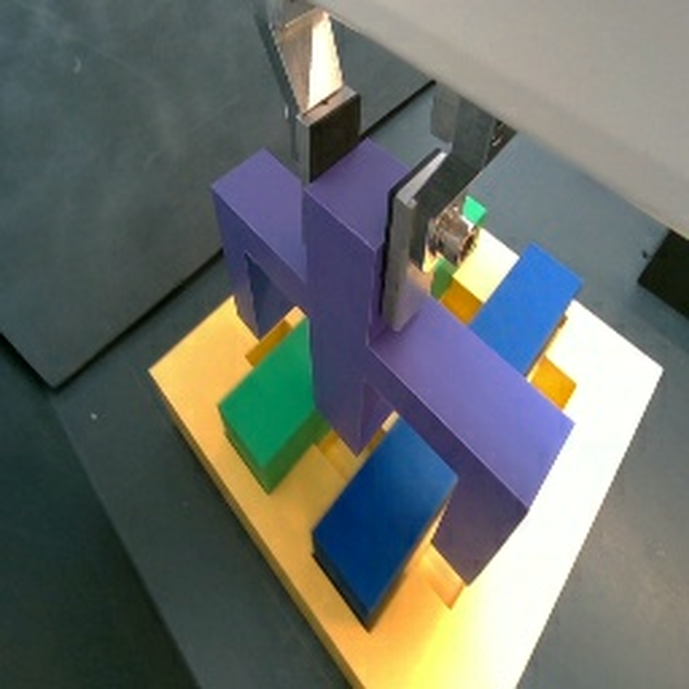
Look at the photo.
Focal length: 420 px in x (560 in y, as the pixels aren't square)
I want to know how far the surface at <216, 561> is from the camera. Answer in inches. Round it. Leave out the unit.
10

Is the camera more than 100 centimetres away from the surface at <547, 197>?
No.

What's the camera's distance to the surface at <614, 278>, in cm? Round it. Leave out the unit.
37

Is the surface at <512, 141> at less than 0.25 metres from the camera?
No.

